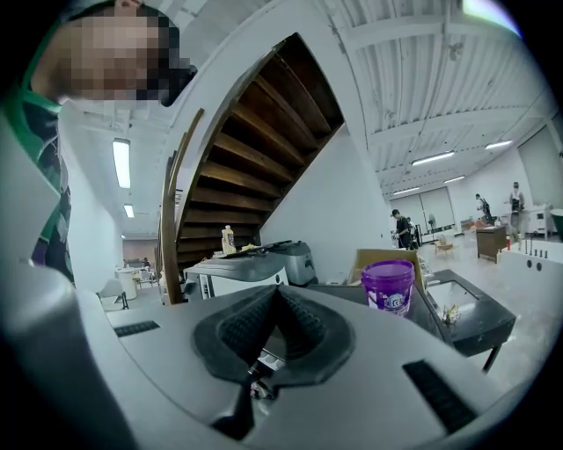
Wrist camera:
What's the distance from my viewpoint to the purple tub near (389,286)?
0.3m.
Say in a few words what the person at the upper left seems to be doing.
Standing close by the gripper camera
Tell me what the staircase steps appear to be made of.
The steps appear to be made of dark brown wood.
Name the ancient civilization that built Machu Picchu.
The Inca
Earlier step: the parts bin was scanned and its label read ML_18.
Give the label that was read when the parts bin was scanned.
ML_18
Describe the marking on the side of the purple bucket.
It has a white printed label or logo on its side.
